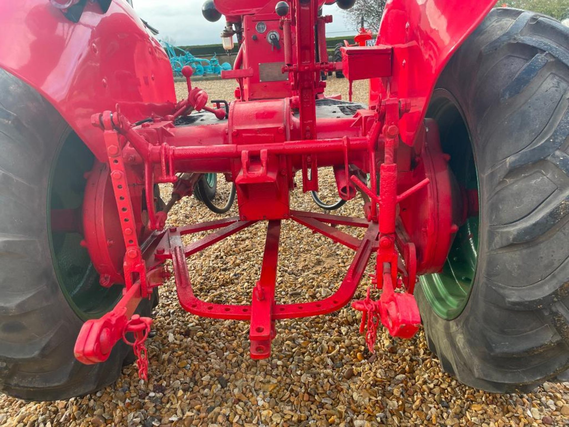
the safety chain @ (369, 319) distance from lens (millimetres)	1423
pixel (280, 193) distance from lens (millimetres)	1855
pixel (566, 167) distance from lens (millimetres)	1243
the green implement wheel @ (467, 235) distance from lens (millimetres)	1820
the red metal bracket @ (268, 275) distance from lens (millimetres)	1794
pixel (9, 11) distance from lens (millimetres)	1420
